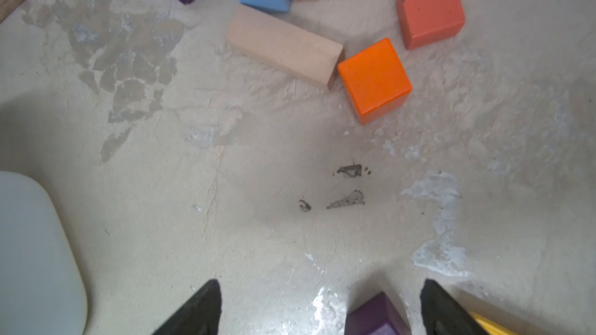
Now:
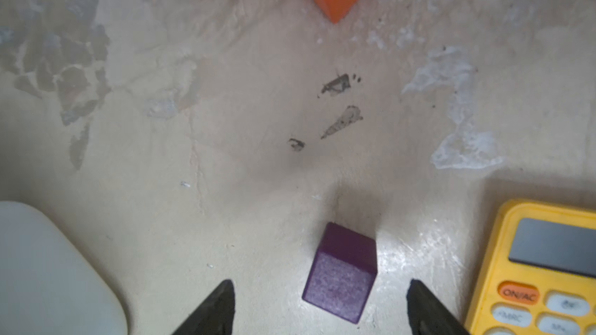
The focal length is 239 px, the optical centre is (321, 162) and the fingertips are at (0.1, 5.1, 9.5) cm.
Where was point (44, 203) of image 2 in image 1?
[53, 184]
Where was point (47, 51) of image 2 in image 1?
[120, 61]
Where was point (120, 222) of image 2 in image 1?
[123, 222]
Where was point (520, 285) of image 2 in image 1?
out of view
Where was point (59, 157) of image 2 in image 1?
[92, 146]
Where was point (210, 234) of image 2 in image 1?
[203, 258]
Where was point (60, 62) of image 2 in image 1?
[127, 72]
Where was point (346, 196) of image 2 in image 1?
[334, 263]
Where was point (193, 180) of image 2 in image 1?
[205, 206]
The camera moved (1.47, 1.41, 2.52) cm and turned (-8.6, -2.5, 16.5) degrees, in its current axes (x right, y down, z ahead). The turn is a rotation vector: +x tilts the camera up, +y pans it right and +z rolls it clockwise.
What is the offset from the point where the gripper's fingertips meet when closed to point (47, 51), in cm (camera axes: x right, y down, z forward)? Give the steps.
Match in image 1: (120, 61)
Lens distortion: small
With the camera's turn undone = (120, 61) rotated by (8.6, 2.5, -16.5) degrees = (101, 84)
Shift in x = 101 - 47 = 54 px
Pixels from centre = 101 - 321 = -220 px
Depth = (focal length * move right - pixels from centre * move ahead) / shift = (239 * 1.47 - (-220) * 2.52) / 54 = (351.33 - (-554.4)) / 54 = 905.73 / 54 = 16.8 cm
Right of the camera ≈ -19.3 cm
Down from the camera ≈ -7.3 cm
From the fingertips = (right, down, depth) - fingertips = (-19.3, -7.3, 16.8) - (0.1, 5.1, 9.5) = (-19.4, -12.4, 7.3) cm
Between the fingers? no
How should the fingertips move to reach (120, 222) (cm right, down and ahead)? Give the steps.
Match in image 1: (123, 222)
Lens distortion: small
With the camera's turn undone = (123, 222) rotated by (8.6, 2.5, -16.5) degrees = (166, 232)
Shift in x = 166 - 120 = 46 px
Pixels from centre = 166 - 321 = -155 px
Depth = (focal length * move right - pixels from centre * move ahead) / shift = (239 * 1.47 - (-155) * 2.52) / 46 = (351.33 - (-390.6)) / 46 = 741.93 / 46 = 16.1 cm
Right of the camera ≈ -13.6 cm
Down from the camera ≈ 3.8 cm
From the fingertips = (right, down, depth) - fingertips = (-13.6, 3.8, 16.1) - (0.1, 5.1, 9.5) = (-13.7, -1.3, 6.6) cm
Between the fingers? no
